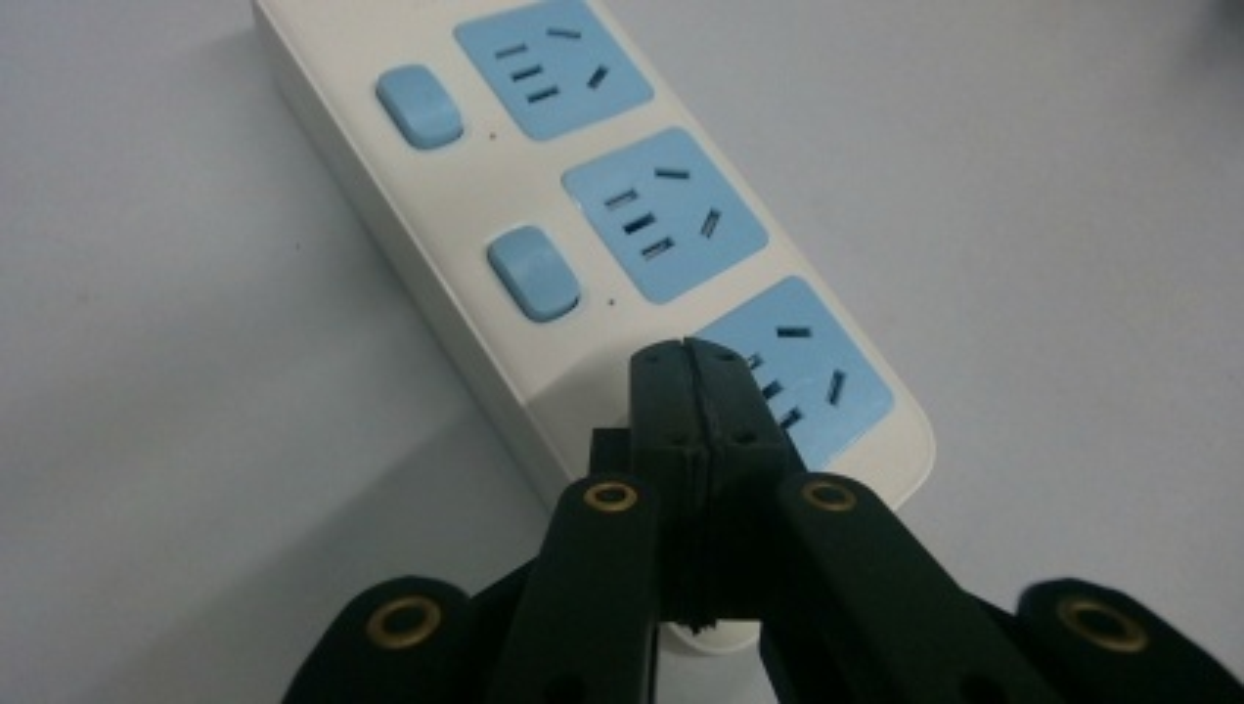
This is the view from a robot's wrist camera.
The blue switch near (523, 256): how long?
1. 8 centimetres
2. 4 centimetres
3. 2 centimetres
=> 3. 2 centimetres
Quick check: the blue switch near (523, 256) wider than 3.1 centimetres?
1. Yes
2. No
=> 2. No
